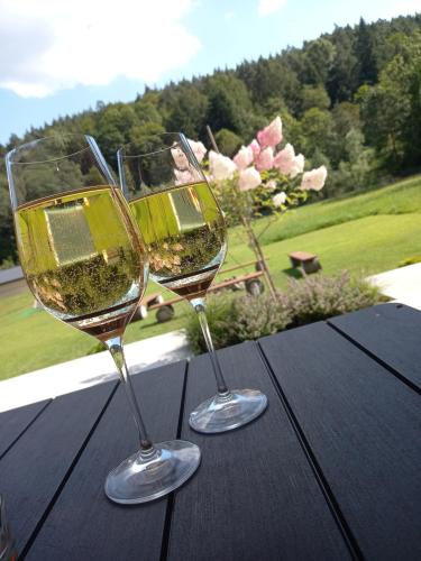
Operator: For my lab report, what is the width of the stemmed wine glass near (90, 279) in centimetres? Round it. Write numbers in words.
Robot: seven centimetres
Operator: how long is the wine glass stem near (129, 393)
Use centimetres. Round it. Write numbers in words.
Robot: eight centimetres
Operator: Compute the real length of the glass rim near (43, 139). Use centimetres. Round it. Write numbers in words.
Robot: six centimetres
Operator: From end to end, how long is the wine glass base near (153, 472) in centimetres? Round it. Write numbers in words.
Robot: seven centimetres
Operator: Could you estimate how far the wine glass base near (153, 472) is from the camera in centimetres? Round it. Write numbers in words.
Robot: fifty-one centimetres
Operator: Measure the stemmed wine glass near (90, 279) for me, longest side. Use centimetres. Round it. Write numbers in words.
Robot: twenty-four centimetres
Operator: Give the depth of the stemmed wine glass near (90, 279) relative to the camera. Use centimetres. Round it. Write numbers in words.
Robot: forty-eight centimetres
